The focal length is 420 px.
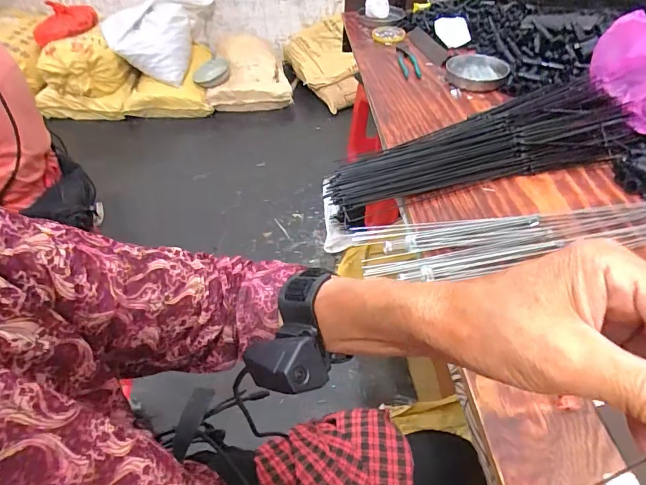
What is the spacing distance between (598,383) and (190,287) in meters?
0.245

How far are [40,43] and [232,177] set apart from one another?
113.3 centimetres

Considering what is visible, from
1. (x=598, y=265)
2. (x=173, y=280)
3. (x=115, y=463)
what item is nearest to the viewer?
(x=598, y=265)

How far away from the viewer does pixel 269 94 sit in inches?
88.29

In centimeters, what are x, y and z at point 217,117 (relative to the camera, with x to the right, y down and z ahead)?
(-56.2, -66.0, 223.7)

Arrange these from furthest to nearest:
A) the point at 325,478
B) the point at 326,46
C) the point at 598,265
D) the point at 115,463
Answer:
the point at 326,46 > the point at 325,478 > the point at 115,463 > the point at 598,265

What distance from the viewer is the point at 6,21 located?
2.142 meters

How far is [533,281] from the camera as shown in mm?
190

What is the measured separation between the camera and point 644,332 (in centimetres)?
19.1

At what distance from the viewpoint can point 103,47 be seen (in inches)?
81.72

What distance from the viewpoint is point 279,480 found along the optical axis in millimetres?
506

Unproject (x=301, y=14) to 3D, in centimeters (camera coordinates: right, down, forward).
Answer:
(-12.6, -131.4, 242.8)

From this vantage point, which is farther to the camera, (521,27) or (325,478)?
(521,27)

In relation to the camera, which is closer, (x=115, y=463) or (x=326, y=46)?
(x=115, y=463)

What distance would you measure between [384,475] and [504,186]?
0.455 m

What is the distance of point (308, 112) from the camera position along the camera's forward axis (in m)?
2.264

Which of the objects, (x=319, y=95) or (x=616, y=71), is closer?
(x=616, y=71)

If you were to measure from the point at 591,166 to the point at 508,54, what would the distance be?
1.335 feet

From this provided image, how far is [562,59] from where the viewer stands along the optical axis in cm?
90.5

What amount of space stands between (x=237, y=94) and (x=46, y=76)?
3.013 feet

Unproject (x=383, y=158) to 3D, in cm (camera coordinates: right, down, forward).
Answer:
(9.8, -13.6, 68.4)

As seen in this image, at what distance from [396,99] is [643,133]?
43.8 cm

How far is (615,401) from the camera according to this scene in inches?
6.53
